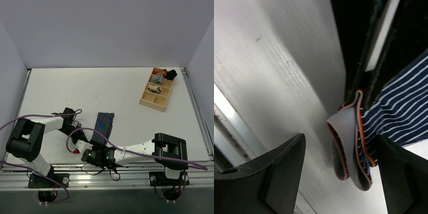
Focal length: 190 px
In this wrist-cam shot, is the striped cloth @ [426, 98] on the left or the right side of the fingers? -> right
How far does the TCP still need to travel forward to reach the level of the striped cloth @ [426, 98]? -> 5.0 centimetres
